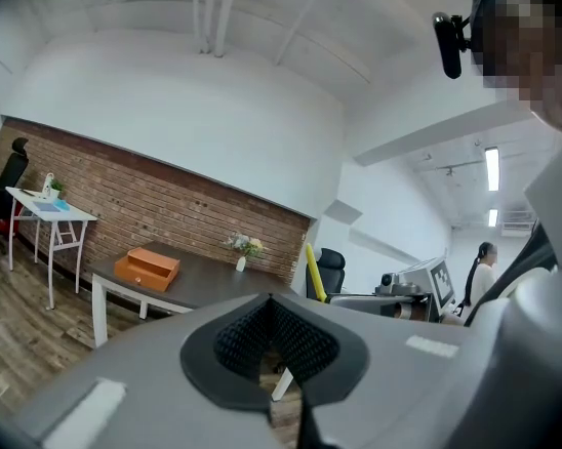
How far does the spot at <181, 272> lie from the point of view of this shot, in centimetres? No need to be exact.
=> 77 centimetres
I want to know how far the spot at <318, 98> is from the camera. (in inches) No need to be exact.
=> 62 inches
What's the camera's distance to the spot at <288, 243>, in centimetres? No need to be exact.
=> 159 centimetres
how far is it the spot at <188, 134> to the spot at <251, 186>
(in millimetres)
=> 708 millimetres
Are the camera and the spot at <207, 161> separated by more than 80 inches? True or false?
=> false
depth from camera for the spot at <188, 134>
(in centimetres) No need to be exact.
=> 105 centimetres
